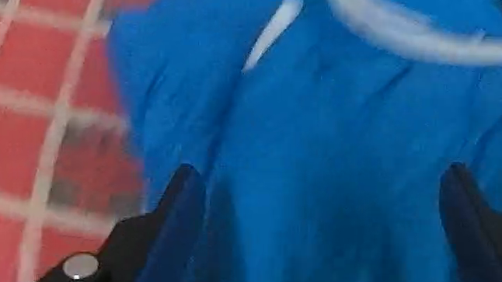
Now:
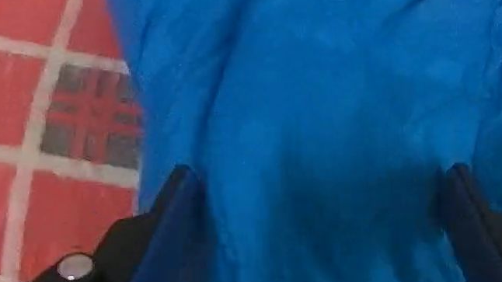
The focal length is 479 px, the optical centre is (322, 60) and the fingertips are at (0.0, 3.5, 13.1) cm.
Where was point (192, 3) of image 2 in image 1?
[189, 75]
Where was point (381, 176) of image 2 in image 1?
[364, 248]
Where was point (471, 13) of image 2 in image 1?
[452, 89]
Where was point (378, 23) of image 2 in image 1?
[364, 99]
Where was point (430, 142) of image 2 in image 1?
[407, 211]
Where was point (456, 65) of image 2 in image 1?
[437, 140]
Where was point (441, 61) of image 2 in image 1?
[424, 136]
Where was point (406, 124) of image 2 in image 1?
[388, 196]
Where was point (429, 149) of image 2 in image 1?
[405, 218]
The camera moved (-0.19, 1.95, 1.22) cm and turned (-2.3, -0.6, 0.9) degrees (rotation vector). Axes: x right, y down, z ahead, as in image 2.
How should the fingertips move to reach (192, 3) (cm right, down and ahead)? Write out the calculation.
Same point in image 1: (189, 75)
Lens distortion: small
With the camera's turn undone = (189, 75) rotated by (2.3, 0.6, -0.9) degrees = (195, 58)
Shift in y = 58 - 3 = 55 px
Pixels from centre = 58 - 60 = -2 px
Depth = (focal length × move down - pixels from centre × move ahead) / shift = (479 × 1.95 - (-2) × 1.22) / 55 = (934.05 - (-2.44)) / 55 = 936.49 / 55 = 17.0 cm
Right of the camera ≈ -4.8 cm
Down from the camera ≈ -2.1 cm
From the fingertips = (right, down, depth) - fingertips = (-4.8, -2.1, 17.0) - (0.0, 3.5, 13.1) = (-4.8, -5.6, 3.9) cm
Between the fingers? no
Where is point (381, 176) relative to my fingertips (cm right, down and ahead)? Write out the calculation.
Same point in image 1: (364, 248)
Lens distortion: too large to triangulate
Estimated depth ≈ 13.0 cm
Right of the camera = (x - centre x) × depth / focal length = (381 - 322) × 13.0 / 479 = 1.6 cm
Down from the camera = (y - centre y) × depth / focal length = (176 - 60) × 13.0 / 479 = 3.1 cm
From the fingertips = (right, down, depth) - fingertips = (1.6, 3.1, 13.0) - (0.0, 3.5, 13.1) = (1.6, -0.4, -0.1) cm
Between the fingers? yes
